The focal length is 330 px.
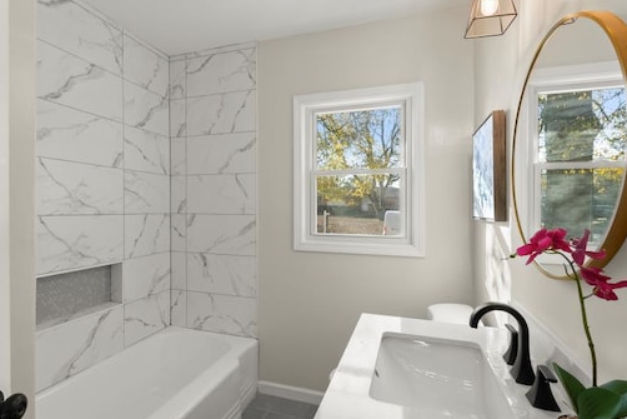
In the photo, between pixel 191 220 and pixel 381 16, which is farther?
pixel 191 220

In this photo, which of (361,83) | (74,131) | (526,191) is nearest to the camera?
(526,191)

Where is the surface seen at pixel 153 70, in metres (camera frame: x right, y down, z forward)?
(-1.25, -1.08, 2.52)

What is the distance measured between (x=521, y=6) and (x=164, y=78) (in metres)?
2.42

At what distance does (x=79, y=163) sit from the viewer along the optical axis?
1954 mm

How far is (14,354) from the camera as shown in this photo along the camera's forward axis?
0.79 metres

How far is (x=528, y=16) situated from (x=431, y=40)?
3.21 feet

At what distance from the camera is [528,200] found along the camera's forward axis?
1.17 meters

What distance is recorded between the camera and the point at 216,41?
2.48 metres

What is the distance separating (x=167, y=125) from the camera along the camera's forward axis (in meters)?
2.69

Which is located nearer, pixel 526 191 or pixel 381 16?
pixel 526 191

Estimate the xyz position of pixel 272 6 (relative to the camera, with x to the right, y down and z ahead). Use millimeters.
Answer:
(-259, -1277, 2069)

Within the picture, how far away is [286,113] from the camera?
2.44 metres

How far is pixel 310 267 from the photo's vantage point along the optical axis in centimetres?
241

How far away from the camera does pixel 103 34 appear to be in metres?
2.10

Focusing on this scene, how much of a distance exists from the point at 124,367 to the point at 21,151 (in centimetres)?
193

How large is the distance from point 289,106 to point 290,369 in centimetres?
191

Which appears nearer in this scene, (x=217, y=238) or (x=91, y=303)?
(x=91, y=303)

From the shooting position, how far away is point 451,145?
2145mm

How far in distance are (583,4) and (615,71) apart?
29 cm

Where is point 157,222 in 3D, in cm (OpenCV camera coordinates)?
(-123, 10, 258)

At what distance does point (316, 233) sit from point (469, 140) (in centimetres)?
118

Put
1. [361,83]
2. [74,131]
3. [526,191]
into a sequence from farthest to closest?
1. [361,83]
2. [74,131]
3. [526,191]
